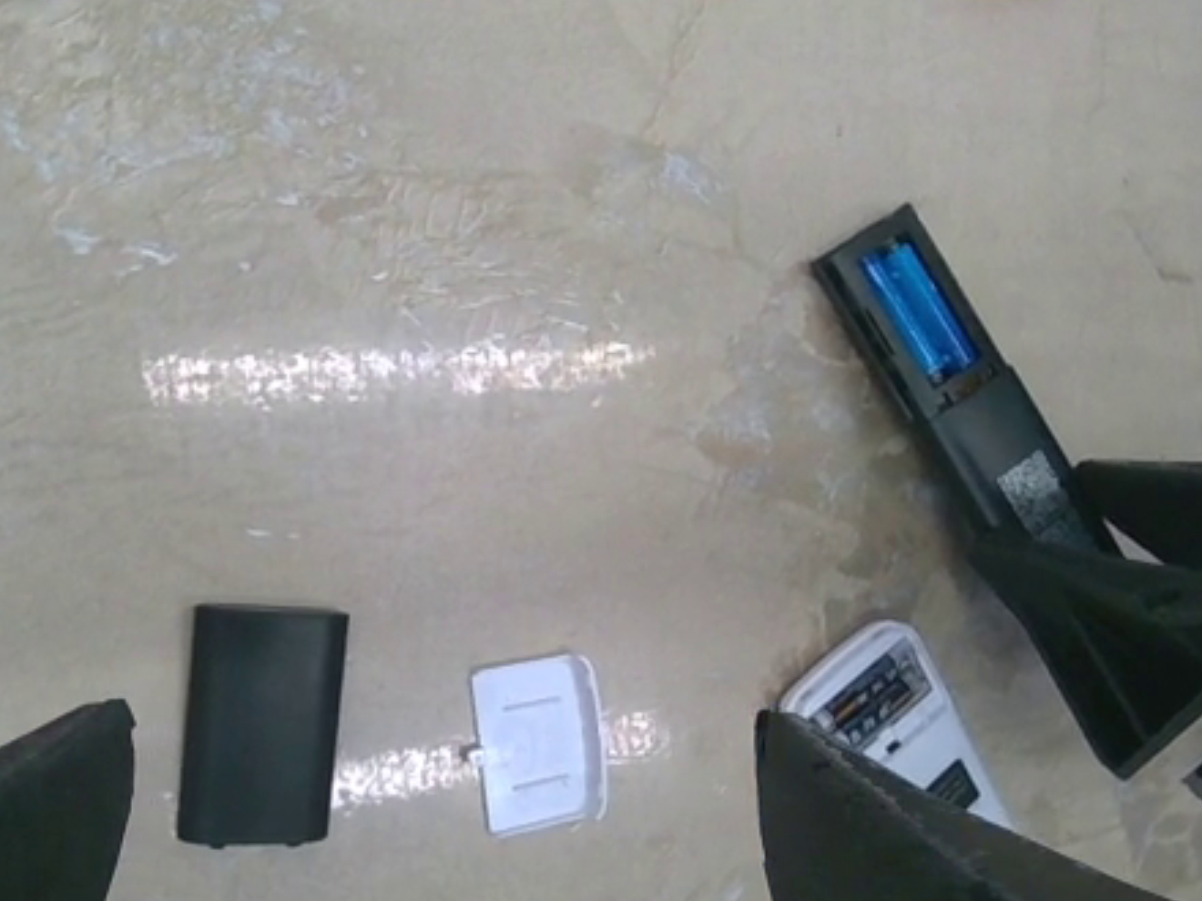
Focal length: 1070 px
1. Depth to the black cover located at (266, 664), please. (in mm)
About 272 millimetres from the camera.
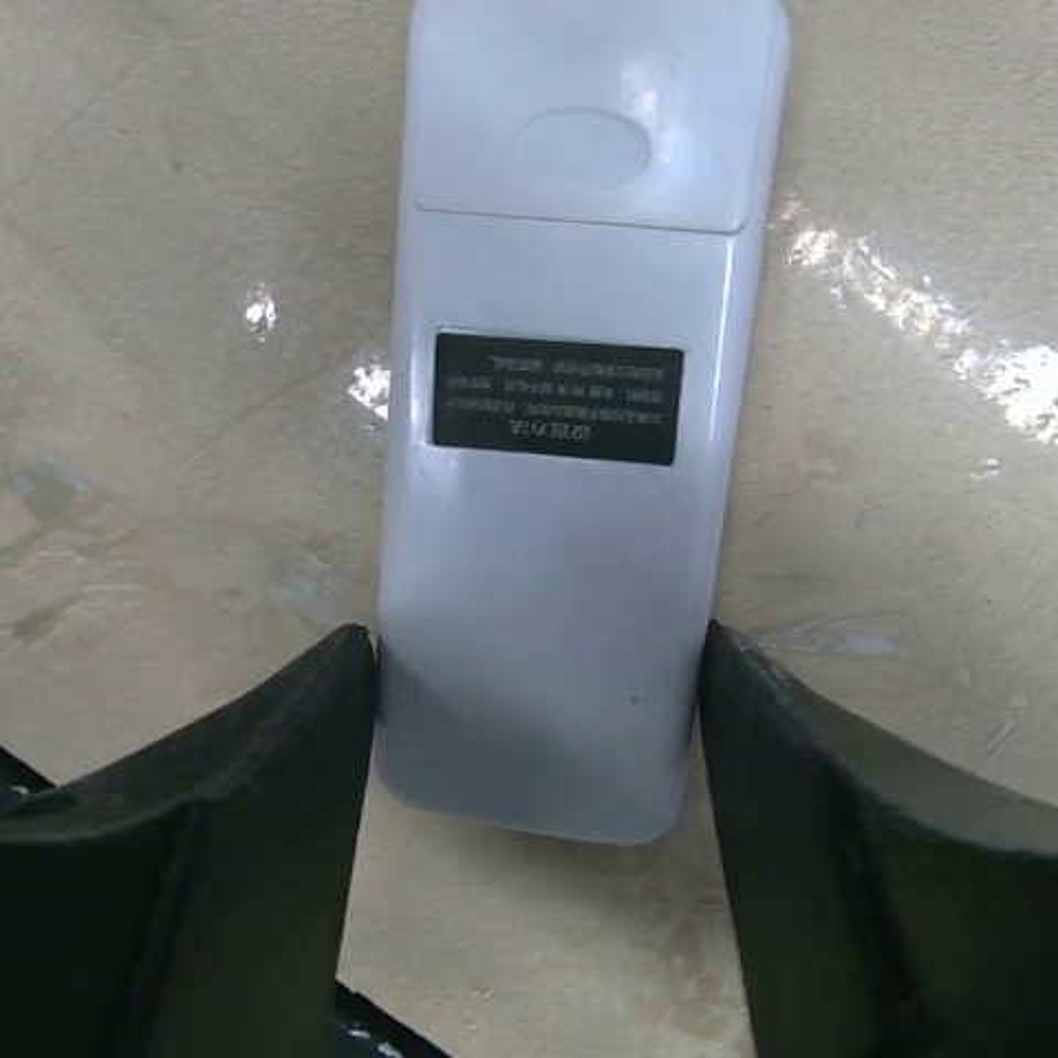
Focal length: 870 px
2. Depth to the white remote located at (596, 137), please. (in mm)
About 120 millimetres from the camera.
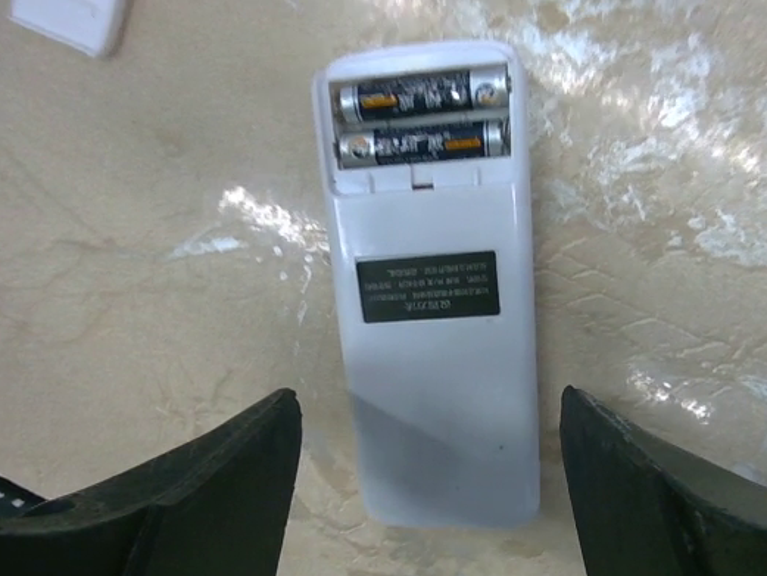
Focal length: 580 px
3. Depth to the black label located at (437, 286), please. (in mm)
About 152 millimetres from the camera.
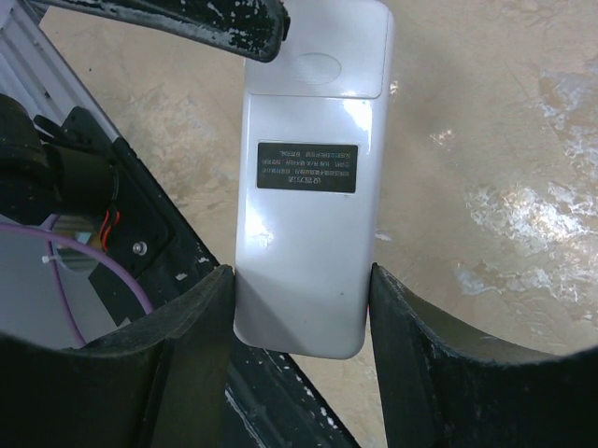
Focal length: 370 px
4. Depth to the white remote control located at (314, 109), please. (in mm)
About 130 millimetres from the camera.
